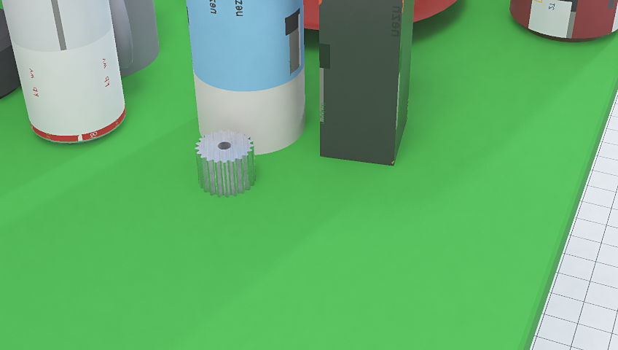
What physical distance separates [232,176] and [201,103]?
55 mm

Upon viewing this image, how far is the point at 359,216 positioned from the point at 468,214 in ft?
0.175

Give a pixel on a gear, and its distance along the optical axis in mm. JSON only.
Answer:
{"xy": [225, 163], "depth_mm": 452}

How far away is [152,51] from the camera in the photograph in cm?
57.5

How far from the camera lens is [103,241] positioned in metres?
0.438

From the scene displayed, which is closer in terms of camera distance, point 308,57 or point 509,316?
point 509,316

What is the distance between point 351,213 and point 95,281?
0.417ft

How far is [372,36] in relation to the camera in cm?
44.2

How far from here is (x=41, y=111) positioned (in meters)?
0.490

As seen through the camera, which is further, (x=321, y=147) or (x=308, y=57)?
(x=308, y=57)

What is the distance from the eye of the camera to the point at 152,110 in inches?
20.94

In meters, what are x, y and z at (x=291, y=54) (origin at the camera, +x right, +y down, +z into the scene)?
(-0.009, -0.062, 0.471)

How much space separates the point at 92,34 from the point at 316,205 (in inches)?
5.70

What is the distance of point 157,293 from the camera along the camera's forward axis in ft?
1.343

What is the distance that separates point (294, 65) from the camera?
47.7cm

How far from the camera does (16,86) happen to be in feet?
1.794

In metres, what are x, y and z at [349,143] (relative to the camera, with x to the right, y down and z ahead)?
(0.021, -0.017, 0.482)

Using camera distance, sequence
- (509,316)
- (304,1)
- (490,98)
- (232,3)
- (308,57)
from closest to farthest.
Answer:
(509,316)
(232,3)
(490,98)
(308,57)
(304,1)
